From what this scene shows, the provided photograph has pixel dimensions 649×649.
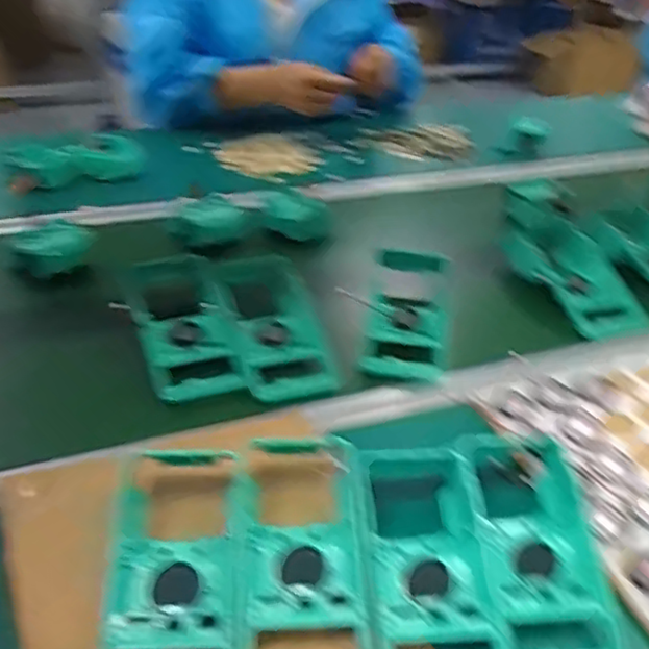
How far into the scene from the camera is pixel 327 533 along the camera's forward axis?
19.52 inches

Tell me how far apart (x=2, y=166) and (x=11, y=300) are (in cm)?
35.0

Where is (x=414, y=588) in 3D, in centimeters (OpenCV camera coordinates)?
(5.9, 17.5, 45.3)

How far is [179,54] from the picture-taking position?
48.64 inches

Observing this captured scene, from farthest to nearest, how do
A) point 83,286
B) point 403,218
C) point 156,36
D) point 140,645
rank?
point 156,36
point 403,218
point 83,286
point 140,645

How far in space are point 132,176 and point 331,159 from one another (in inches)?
12.19

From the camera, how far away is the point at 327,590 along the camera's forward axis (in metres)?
0.452

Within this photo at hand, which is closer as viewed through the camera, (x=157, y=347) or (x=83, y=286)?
(x=157, y=347)

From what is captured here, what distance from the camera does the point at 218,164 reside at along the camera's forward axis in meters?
1.128

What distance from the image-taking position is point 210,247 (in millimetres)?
878

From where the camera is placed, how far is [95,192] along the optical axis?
1.068 metres

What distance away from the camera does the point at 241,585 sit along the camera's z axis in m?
0.447

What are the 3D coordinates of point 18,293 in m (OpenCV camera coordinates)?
(-0.340, -0.034, 0.786)

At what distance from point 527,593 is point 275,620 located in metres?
0.171

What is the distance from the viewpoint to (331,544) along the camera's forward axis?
0.485 m

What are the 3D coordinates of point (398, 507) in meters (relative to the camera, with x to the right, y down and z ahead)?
(0.059, 0.147, 0.550)

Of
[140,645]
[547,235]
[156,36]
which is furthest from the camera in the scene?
[156,36]

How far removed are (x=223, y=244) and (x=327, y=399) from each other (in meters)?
0.312

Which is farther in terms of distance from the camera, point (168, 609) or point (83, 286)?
point (83, 286)

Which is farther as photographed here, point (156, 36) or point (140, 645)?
point (156, 36)

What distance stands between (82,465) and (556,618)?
0.367 meters

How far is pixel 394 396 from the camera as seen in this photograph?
26.11 inches

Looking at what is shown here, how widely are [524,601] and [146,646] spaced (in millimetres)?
245
